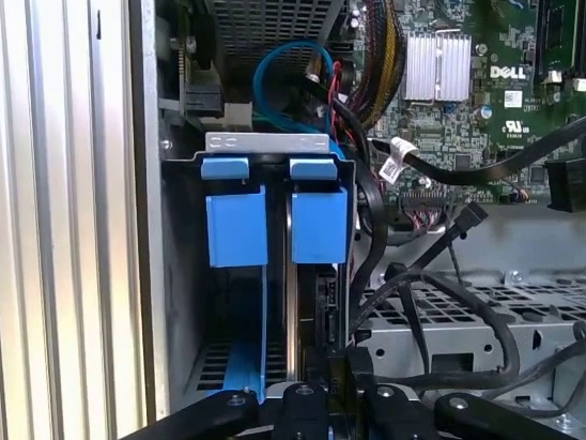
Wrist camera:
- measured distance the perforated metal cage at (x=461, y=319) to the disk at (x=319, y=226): 135 millimetres.
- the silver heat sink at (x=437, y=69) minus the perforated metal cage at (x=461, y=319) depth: 40 millimetres.
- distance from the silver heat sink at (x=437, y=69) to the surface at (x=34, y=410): 373 millimetres.
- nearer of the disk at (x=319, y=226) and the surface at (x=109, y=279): The disk at (x=319, y=226).
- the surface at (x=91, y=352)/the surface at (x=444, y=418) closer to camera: The surface at (x=444, y=418).
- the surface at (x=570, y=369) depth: 214 millimetres.
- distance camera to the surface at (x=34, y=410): 305 millimetres.
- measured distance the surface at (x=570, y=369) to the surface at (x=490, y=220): 127 millimetres.
